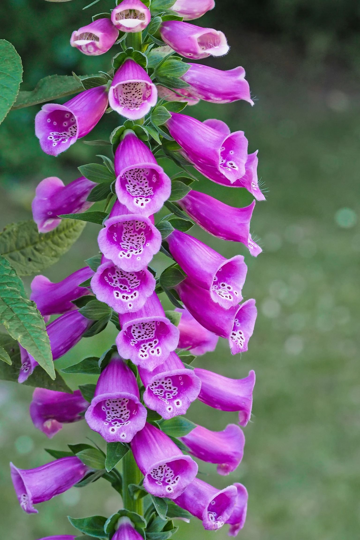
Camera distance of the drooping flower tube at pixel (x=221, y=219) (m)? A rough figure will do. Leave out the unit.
0.54

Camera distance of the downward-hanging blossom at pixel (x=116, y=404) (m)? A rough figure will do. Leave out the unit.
0.51

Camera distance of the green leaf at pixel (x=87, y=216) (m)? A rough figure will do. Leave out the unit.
0.51

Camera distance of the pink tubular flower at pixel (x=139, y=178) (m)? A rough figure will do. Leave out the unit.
0.50

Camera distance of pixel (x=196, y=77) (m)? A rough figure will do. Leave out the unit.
0.53

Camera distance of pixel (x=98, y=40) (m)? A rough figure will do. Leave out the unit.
0.50

